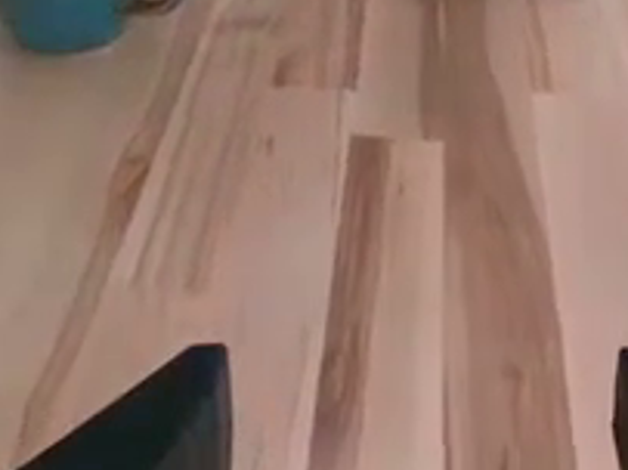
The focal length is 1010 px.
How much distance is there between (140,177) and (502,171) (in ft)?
0.530

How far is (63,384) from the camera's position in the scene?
35.4 centimetres

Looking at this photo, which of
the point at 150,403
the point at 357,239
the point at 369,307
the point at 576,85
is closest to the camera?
the point at 150,403

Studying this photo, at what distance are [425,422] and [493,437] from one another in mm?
23

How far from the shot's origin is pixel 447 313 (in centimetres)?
38.0

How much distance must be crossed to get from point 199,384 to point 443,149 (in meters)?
0.377

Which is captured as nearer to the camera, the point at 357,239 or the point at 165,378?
the point at 165,378

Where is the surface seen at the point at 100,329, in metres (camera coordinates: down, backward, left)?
(0.035, -0.374, 0.078)

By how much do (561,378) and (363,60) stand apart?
0.232 metres

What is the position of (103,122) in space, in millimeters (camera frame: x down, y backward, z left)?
(-54, -481, 100)

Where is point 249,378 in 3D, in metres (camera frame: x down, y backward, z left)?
(0.050, -0.354, 0.022)

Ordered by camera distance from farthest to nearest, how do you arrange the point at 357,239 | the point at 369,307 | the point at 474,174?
the point at 474,174
the point at 357,239
the point at 369,307

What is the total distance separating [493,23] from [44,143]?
255 millimetres

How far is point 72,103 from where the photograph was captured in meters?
0.494

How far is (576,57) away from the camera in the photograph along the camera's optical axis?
0.527 m

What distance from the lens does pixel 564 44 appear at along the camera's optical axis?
53.9cm

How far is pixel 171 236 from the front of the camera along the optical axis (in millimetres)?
415

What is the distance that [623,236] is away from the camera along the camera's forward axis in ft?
1.356

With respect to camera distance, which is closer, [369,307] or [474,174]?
[369,307]

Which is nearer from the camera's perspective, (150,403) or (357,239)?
(150,403)

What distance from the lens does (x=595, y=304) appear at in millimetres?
382

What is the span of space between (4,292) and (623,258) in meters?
0.245

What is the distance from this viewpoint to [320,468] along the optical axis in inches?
12.78
